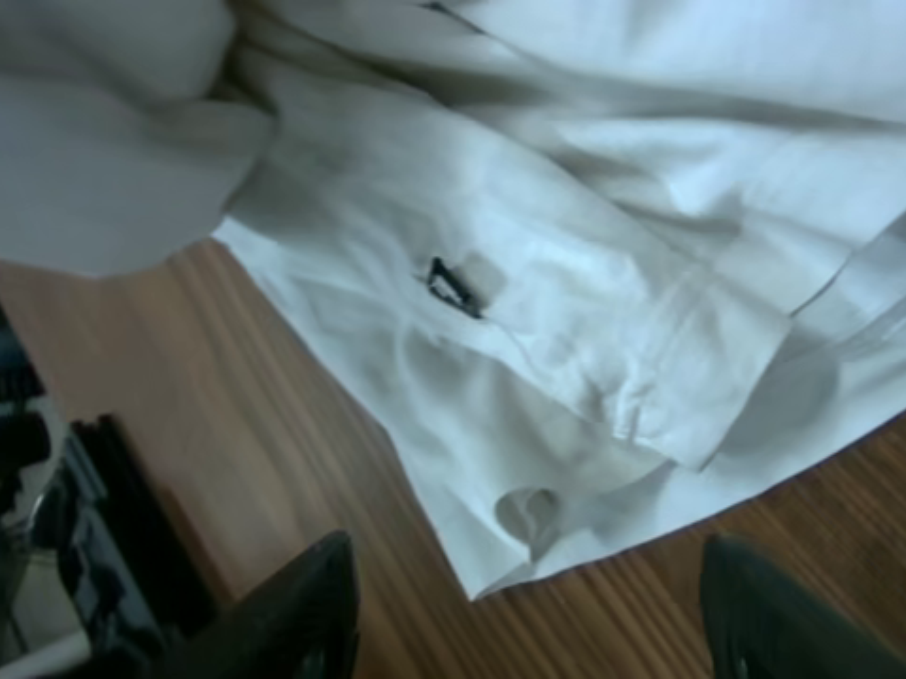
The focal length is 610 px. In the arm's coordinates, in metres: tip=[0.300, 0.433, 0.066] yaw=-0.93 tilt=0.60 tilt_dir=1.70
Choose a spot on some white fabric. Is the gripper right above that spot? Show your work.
White fabric: pixel (752, 200)
Going straight down, the gripper lands at: (657, 466)
Error right in the image ≈ 0.017 m
Error up in the image ≈ 0.058 m
Image right, in the arm's axes = (cos(yaw), sin(yaw)) = (cos(-0.93), sin(-0.93)) = (0.598, -0.802)
Image up, in the arm's axes = (-sin(yaw), cos(yaw)) = (0.802, 0.598)
Move = error right · image right + error up · image up = 0.017 · (0.598, -0.802) + 0.058 · (0.802, 0.598) = (0.057, 0.021) m
Target = tip + move = (0.300, 0.433) + (0.057, 0.021) = (0.357, 0.454) m
Distance to move = √(0.057² + 0.021²) = 0.061 m
Lined up (within 0.02 m)? 0.061 ≥ 0.02, so no
